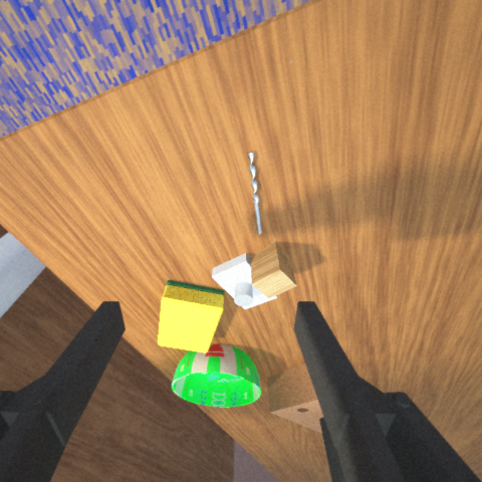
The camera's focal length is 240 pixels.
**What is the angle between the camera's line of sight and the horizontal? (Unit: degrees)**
51 degrees

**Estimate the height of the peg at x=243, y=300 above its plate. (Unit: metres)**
0.016 meters

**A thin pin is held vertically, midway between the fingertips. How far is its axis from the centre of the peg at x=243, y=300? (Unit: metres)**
0.073 meters

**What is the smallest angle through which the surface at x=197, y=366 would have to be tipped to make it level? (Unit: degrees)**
87 degrees

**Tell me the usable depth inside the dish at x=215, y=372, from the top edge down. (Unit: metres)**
0.033 meters

